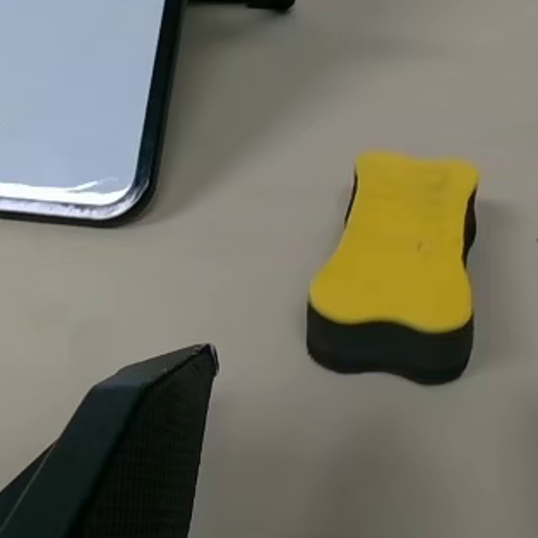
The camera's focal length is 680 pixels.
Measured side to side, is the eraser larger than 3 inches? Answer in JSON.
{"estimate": false}
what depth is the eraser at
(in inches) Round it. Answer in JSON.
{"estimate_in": 7}
